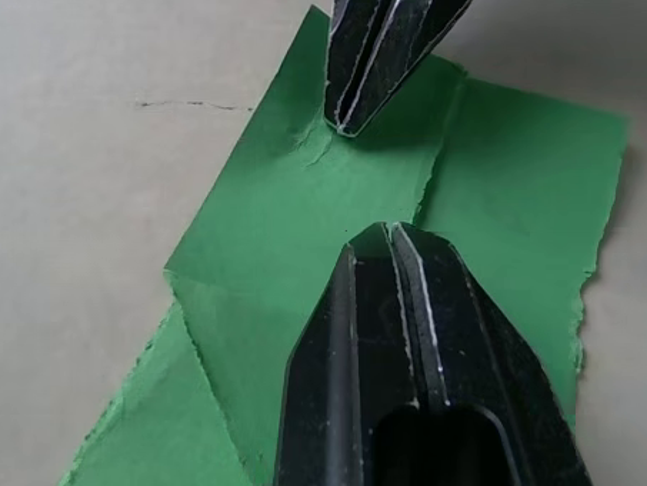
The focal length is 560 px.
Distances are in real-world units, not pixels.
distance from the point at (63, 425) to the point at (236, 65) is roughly nine centimetres
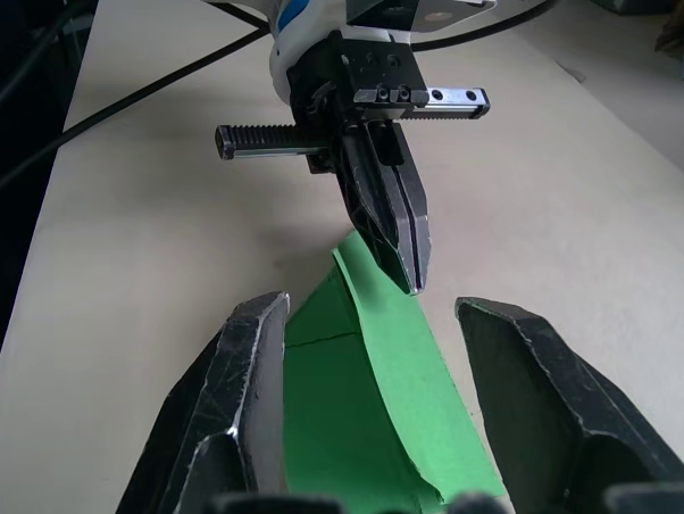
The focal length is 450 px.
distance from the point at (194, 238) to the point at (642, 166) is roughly twenty-nine centimetres
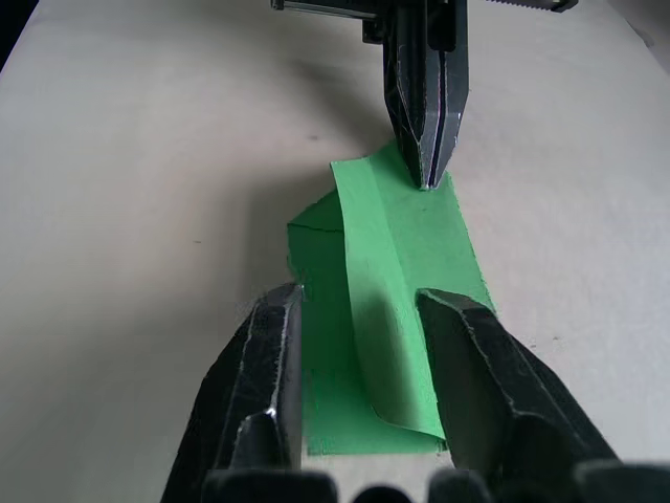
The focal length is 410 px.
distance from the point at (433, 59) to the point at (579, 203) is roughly ten centimetres
